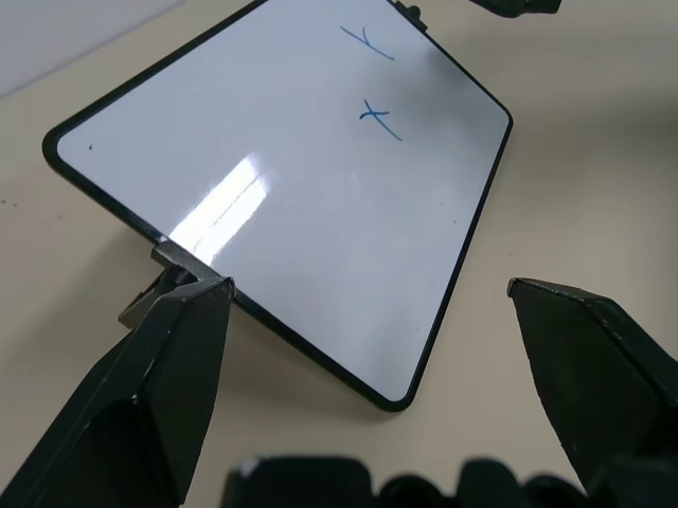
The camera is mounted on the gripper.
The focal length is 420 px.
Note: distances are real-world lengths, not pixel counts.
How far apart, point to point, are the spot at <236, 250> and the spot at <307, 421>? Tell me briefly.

Looks like 9 centimetres.

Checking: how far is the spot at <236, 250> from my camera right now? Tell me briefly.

Approximately 19 centimetres.

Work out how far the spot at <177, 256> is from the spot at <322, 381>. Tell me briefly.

roughly 10 centimetres

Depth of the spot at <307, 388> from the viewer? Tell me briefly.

22 centimetres or so.

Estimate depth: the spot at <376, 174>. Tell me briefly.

Estimated at 25 centimetres.

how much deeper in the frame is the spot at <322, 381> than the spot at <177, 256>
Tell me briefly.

About 5 centimetres.

